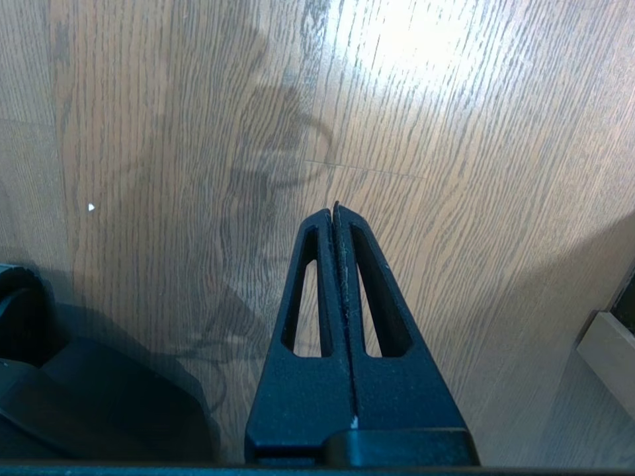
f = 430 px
Quick one: depth of the pale skirting board near x=634, y=369?
Answer:
Approximately 43.9 centimetres
Does the surface at x=511, y=105 sit beyond the 20 centimetres mark from the camera?
Answer:
Yep
Find the real distance, not the image one, between the surface at x=88, y=352 and the pale skirting board near x=634, y=369.
Answer:
Approximately 57.3 centimetres
Measure the straight-line distance from the surface at x=511, y=105 to the surface at x=124, y=204.
Answer:
Approximately 40.9 centimetres
Looking at this photo, what's the depth of the surface at x=124, y=204?
Answer:
Approximately 44.9 centimetres
How far from the camera would you say the surface at x=210, y=416 is?
Answer:
Approximately 57.8 centimetres
